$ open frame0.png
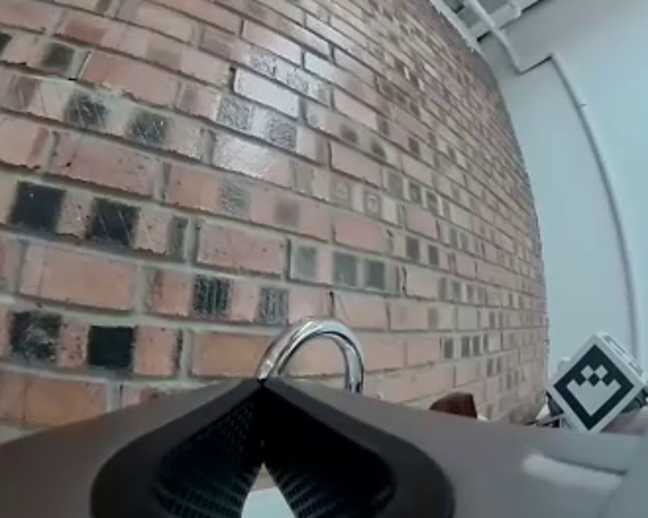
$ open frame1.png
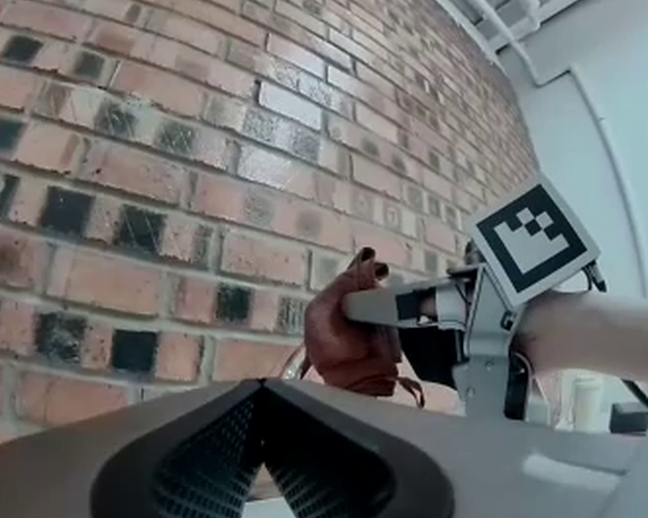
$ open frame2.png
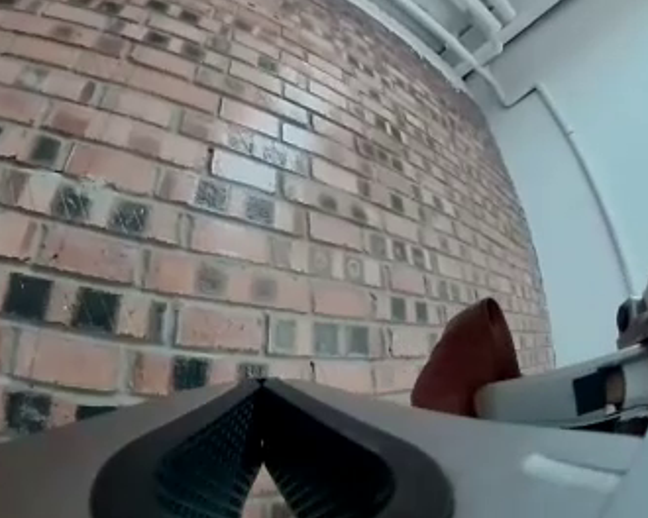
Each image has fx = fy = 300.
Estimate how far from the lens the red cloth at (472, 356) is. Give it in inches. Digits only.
8
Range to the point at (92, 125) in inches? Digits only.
12
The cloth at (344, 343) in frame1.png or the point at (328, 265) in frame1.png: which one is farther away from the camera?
point at (328, 265) in frame1.png
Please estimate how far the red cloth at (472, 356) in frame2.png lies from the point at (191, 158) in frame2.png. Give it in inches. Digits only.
16
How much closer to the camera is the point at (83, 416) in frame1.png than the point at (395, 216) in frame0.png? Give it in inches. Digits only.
14
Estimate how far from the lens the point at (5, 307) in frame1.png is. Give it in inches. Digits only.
7
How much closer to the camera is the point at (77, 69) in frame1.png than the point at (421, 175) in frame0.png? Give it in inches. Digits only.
16
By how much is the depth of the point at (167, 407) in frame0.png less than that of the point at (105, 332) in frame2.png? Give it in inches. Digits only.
7
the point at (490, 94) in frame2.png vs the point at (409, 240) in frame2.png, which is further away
point at (490, 94) in frame2.png
